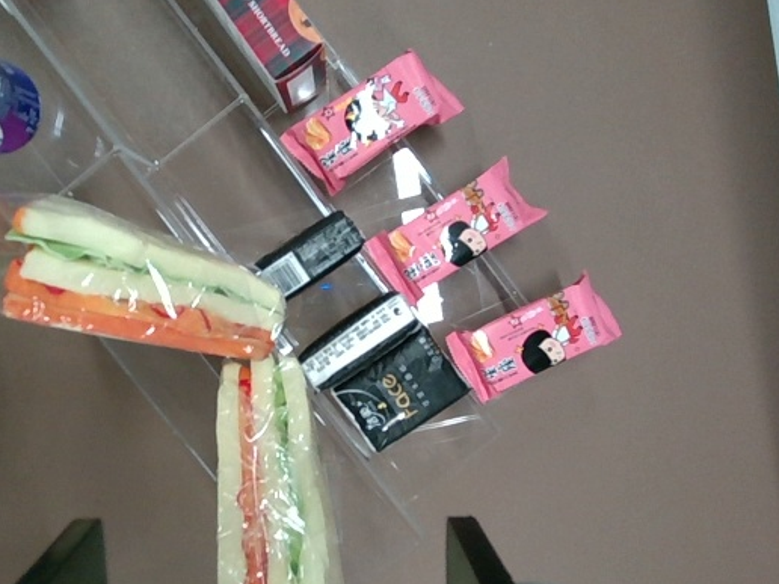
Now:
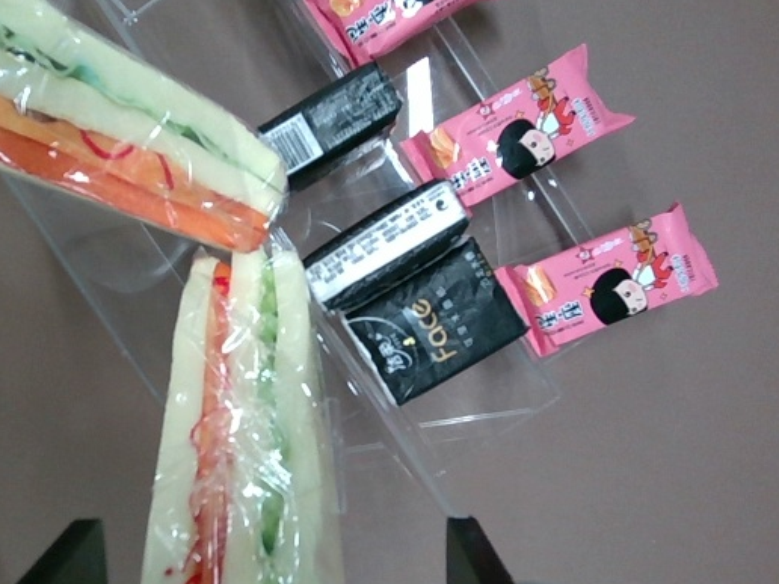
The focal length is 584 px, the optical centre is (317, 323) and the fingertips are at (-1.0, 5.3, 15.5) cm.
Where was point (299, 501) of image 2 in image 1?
[312, 540]
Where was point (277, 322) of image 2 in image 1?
[286, 413]
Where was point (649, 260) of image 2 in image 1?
[564, 322]
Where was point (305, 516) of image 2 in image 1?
[316, 549]
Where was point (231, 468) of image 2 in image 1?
[266, 521]
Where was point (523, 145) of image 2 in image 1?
[461, 241]
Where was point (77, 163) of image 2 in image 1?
[149, 325]
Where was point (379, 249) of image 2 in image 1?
[355, 345]
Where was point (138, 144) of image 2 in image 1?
[187, 306]
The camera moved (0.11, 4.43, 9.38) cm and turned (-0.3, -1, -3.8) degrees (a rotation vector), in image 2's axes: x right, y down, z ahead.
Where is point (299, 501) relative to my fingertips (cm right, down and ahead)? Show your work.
In image 1: (312, 540)
Lens distortion: small
Corrected for the turn = (312, 540) rotated by (0.3, 1, 3.8) degrees = (308, 536)
Disparity in y = 536 − 501 = 35 px
Pixels from centre = 536 − 323 = 213 px
Depth = (focal length × move down − pixels from centre × move ahead) / disparity = (584 × 4.43 − 213 × 9.38) / 35 = (2587.12 − 1997.94) / 35 = 589.18 / 35 = 16.8 cm
Right of the camera = (x − centre x) × depth / focal length = (299 − 317) × 16.8 / 584 = -0.5 cm
Down from the camera = (y − centre y) × depth / focal length = (501 − 323) × 16.8 / 584 = 5.1 cm
From the fingertips = (right, down, depth) − fingertips = (-0.5, 5.1, 16.8) − (-1.0, 5.3, 15.5) = (0.5, -0.2, 1.3) cm
If I closed now, would that point be between the fingertips? maybe
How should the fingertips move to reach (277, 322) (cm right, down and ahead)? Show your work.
In image 1: (286, 413)
Lens distortion: small
Corrected for the turn = (286, 413) rotated by (0.3, 1, 3.8) degrees = (290, 408)
Disparity in y = 408 − 322 = 86 px
Pixels from centre = 408 − 323 = 85 px
Depth = (focal length × move down − pixels from centre × move ahead) / disparity = (584 × 4.43 − 85 × 9.38) / 86 = (2587.12 − 797.3) / 86 = 1789.82 / 86 = 20.8 cm
Right of the camera = (x − centre x) × depth / focal length = (277 − 317) × 20.8 / 584 = -1.4 cm
Down from the camera = (y − centre y) × depth / focal length = (322 − 323) × 20.8 / 584 = 0.0 cm
From the fingertips = (right, down, depth) − fingertips = (-1.4, 0.0, 20.8) − (-1.0, 5.3, 15.5) = (-0.4, -5.3, 5.3) cm
If I closed now, would that point be between the fingertips? no
